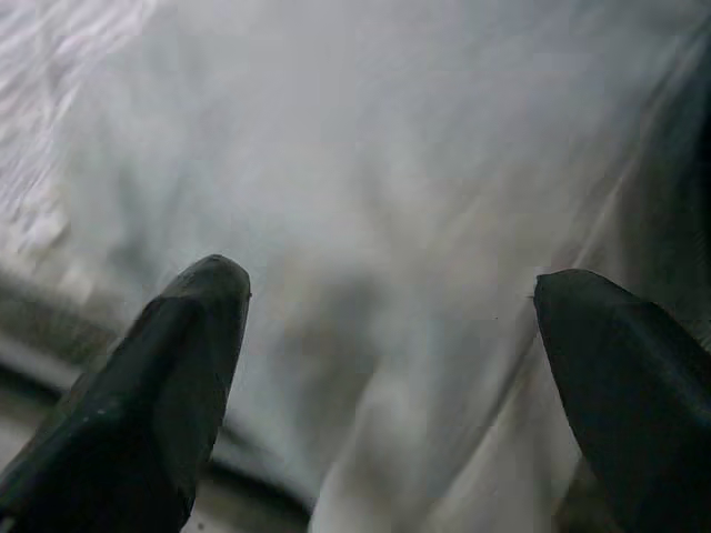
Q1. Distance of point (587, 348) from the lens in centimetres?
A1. 8.1 cm

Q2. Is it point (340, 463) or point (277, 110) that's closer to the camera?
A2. point (340, 463)

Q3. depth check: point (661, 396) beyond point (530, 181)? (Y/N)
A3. N

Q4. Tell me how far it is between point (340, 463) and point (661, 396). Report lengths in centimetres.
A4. 9.2 cm

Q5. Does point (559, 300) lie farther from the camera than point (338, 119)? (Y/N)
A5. N

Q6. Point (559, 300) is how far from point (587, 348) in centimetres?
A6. 1.4 cm

